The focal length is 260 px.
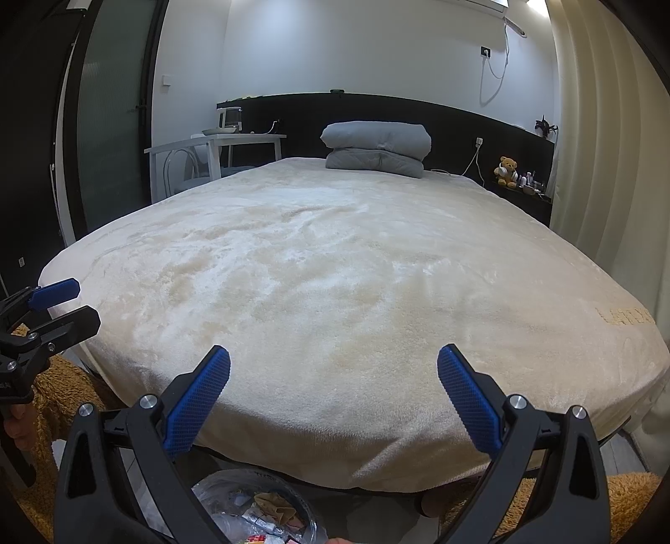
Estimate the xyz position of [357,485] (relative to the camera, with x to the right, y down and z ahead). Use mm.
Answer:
(30, 236, 221)

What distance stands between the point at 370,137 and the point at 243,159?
3.952 ft

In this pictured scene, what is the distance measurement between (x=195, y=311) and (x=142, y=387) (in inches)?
4.77

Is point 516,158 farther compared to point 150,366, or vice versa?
point 516,158

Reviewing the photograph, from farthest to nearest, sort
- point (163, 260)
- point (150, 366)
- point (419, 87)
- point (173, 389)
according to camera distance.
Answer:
point (419, 87), point (163, 260), point (150, 366), point (173, 389)

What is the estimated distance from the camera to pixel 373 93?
1634 mm

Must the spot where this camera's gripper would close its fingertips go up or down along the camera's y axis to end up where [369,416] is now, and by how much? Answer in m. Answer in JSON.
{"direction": "down", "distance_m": 0.082}

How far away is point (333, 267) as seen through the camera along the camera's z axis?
348 mm

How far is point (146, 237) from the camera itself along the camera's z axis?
0.38m

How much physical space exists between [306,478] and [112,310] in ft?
1.11

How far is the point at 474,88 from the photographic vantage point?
142.4cm

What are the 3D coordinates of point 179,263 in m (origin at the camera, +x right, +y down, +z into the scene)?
(-0.225, -0.022, 0.333)

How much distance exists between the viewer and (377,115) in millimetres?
1683

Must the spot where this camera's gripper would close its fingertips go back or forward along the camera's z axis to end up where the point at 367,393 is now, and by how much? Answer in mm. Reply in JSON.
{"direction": "forward", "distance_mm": 76}

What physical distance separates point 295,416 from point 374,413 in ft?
0.22

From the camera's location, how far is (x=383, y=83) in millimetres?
1579

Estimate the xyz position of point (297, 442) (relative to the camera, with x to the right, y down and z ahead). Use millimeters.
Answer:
(-32, 154, 203)

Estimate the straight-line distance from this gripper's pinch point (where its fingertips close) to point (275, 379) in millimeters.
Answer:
116

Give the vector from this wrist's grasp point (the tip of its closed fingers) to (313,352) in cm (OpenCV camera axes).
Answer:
(-1.9, 3.5, 10.9)

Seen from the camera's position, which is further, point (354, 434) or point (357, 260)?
point (357, 260)

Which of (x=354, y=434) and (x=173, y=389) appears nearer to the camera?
(x=173, y=389)

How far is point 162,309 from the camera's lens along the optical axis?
273mm

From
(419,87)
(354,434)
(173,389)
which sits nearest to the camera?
(173,389)

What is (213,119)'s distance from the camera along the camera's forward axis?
183.6 cm

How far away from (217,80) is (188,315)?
8.131 feet

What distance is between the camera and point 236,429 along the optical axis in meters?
0.21

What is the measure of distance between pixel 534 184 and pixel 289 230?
2.19 metres
